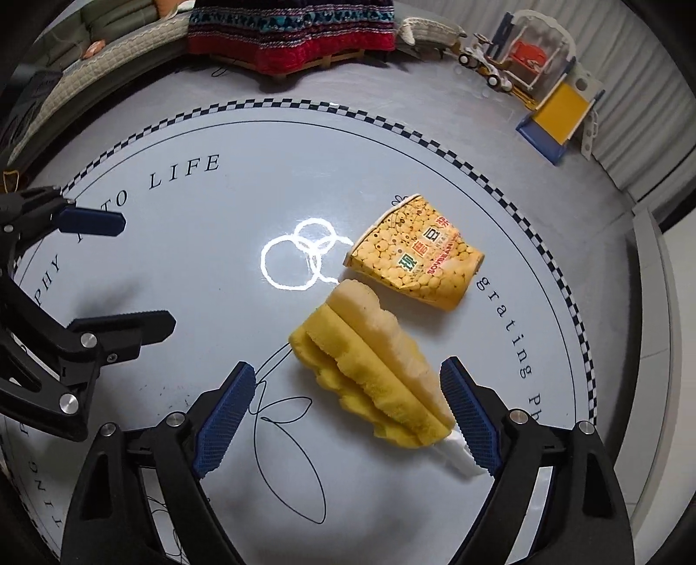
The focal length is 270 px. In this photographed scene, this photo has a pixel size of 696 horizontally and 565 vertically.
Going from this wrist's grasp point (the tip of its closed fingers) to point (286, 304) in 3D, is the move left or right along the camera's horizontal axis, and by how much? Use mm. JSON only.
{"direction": "left", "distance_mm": 45}

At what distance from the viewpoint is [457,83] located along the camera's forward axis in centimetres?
138.0

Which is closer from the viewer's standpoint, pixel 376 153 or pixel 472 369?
pixel 472 369

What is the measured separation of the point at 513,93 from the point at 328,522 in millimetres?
3014

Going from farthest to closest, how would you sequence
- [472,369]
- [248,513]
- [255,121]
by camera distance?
[255,121] > [472,369] > [248,513]

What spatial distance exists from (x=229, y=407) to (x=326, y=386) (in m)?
0.06

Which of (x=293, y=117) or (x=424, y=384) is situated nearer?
(x=424, y=384)

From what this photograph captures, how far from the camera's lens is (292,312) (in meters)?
0.18

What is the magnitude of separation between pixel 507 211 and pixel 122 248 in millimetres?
405

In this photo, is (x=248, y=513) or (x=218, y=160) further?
(x=218, y=160)

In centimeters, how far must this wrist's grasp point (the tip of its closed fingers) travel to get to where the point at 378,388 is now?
1.8

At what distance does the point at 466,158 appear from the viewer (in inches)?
38.36

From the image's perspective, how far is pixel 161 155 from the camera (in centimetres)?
21.6

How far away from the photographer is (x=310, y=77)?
3.380 feet

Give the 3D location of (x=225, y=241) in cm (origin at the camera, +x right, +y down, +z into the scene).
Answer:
(-9.7, -4.1, 19.5)

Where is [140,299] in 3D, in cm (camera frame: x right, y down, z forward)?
(-16.4, 0.5, 16.5)

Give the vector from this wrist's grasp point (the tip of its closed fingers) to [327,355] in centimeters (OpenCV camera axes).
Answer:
(-1.2, -0.4, 0.8)

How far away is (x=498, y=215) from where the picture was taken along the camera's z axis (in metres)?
0.26

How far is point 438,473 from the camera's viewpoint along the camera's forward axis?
0.16 metres

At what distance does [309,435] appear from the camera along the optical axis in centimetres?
15.8

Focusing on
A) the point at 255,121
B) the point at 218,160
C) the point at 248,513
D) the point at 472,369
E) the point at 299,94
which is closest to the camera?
the point at 248,513

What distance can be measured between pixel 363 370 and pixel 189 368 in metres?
0.12

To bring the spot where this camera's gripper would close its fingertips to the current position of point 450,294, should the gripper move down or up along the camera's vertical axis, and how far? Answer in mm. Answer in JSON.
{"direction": "up", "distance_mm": 36}

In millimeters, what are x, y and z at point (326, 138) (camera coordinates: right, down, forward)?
(-23, -168, 255)

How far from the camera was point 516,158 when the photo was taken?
1.10m

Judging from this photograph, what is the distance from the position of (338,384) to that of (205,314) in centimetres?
10.9

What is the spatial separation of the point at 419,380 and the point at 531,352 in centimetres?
15.8
